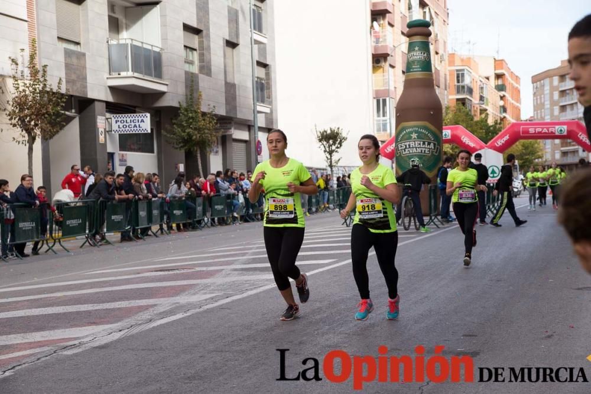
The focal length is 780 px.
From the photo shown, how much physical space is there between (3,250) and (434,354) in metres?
12.0

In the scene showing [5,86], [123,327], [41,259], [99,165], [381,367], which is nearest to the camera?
[381,367]

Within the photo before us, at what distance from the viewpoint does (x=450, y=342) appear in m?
6.23

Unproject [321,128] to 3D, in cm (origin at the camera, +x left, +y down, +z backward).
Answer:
(-198, -517, -5881)

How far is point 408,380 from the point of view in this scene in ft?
16.8

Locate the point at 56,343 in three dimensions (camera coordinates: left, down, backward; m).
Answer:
(2.05, 1.26, -6.69)

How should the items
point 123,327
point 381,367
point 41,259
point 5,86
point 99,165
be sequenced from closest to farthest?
point 381,367 < point 123,327 < point 41,259 < point 5,86 < point 99,165

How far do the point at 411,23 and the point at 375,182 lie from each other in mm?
20930

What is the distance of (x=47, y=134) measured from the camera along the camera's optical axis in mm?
21297

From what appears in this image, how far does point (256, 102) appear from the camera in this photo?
1451 inches

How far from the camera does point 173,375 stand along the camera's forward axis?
5371mm

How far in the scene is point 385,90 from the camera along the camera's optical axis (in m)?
59.8

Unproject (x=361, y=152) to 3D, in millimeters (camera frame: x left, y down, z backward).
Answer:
(-639, -426, -7500)

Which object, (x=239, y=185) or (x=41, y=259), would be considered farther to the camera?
(x=239, y=185)

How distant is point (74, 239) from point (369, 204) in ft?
40.0

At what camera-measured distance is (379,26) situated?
6075 cm

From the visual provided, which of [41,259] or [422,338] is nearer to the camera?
[422,338]

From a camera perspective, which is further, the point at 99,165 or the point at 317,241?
the point at 99,165

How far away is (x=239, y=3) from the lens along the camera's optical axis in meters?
39.7

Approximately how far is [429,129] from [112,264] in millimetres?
14688

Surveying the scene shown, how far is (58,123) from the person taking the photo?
2497 centimetres

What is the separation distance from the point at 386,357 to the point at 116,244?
14405 millimetres

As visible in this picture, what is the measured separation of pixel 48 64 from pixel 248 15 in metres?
17.6
